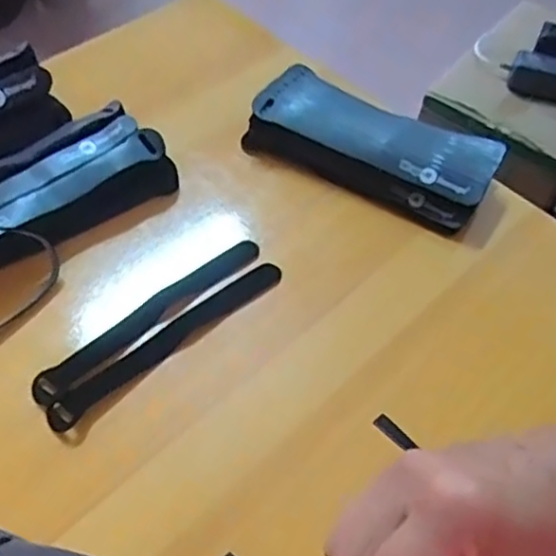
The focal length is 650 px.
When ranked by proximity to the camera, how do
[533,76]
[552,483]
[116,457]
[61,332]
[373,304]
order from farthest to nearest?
[533,76], [373,304], [61,332], [116,457], [552,483]

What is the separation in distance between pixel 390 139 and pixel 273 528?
0.326m

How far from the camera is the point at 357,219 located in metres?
0.531

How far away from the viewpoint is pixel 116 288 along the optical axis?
1.567ft

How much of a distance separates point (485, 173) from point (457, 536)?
37.3 cm

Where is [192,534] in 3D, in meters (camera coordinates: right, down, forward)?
(-0.050, 0.150, 0.360)

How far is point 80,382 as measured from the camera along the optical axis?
416mm

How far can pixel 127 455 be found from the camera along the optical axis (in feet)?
1.272

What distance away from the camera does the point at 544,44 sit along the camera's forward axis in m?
1.259

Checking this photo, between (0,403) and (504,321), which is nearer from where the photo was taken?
(0,403)

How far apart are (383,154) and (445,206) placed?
65 millimetres

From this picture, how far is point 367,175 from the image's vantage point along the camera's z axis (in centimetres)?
53.8

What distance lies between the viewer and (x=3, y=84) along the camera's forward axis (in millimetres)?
500

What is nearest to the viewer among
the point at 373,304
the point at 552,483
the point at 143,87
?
the point at 552,483

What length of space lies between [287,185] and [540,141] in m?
0.759

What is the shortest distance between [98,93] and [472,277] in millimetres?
352

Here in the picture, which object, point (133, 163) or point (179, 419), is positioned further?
point (133, 163)

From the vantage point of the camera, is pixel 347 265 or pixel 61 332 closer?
pixel 61 332

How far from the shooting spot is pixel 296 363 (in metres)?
0.438

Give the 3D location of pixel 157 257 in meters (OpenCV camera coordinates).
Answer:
(-0.092, -0.014, 0.498)

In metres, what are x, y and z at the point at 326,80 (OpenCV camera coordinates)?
(0.043, -0.173, 0.606)

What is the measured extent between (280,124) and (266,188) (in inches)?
2.25

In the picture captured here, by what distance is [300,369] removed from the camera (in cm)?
43.4
